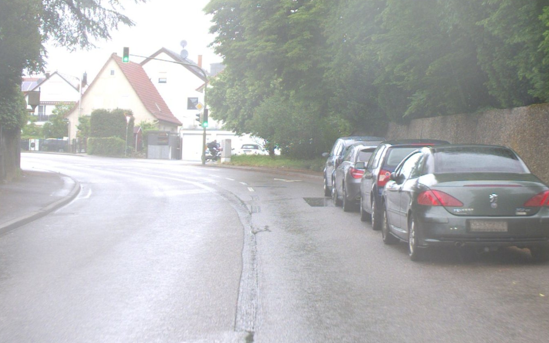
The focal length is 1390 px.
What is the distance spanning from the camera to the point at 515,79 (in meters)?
31.7

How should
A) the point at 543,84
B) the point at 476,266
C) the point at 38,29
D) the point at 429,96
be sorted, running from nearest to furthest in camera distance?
1. the point at 476,266
2. the point at 543,84
3. the point at 38,29
4. the point at 429,96

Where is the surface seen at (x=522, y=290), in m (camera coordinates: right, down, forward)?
(2.46, 1.18, 13.84)

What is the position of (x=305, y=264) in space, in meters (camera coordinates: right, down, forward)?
(0.36, 1.09, 16.50)

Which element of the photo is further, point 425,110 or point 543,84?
point 425,110

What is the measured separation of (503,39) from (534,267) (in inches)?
636

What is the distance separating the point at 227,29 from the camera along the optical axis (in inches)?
2611

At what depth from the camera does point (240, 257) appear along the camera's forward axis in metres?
17.5

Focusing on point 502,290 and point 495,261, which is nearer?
point 502,290

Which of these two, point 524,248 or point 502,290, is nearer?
point 502,290

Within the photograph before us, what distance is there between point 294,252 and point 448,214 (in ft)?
9.62

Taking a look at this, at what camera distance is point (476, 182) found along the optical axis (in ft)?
53.7

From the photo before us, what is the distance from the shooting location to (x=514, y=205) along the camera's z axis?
16158 mm

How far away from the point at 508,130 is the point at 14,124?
14597 mm

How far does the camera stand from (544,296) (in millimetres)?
13481

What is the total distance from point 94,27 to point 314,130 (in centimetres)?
2312

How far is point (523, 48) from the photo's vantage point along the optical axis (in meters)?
31.1

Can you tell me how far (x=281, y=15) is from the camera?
62436 millimetres

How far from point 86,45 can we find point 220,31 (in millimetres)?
13623

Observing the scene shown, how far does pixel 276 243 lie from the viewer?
1979 cm

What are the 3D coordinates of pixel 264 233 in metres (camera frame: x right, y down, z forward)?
(-0.16, 0.95, 21.51)

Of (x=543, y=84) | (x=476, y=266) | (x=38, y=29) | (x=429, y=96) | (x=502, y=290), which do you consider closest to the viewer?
(x=502, y=290)

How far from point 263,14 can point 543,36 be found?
123 feet
